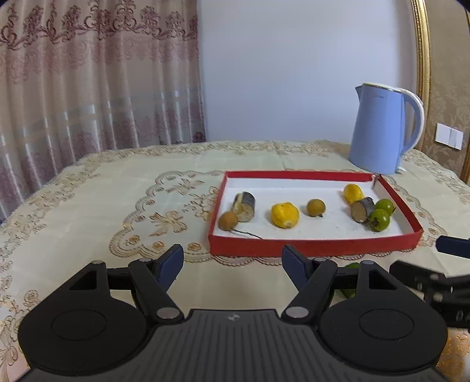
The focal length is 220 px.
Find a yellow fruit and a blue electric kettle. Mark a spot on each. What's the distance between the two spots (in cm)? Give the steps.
Yellow fruit: at (284, 214), depth ≈ 30.7 cm
Blue electric kettle: at (379, 145), depth ≈ 45.9 cm
Gap across the image ≈ 33.4 cm
Depth gap = 45.9 − 30.7 = 15.2 cm
Distance = √(gap across the image² + depth gap²) = √(33.4² + 15.2²) = 36.7 cm
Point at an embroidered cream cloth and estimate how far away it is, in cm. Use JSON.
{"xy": [118, 207], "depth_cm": 37.8}
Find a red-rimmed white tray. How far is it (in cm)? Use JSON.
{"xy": [333, 234], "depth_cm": 29.9}
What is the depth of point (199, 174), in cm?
49.0
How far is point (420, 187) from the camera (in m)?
0.41
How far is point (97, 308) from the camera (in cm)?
5.6
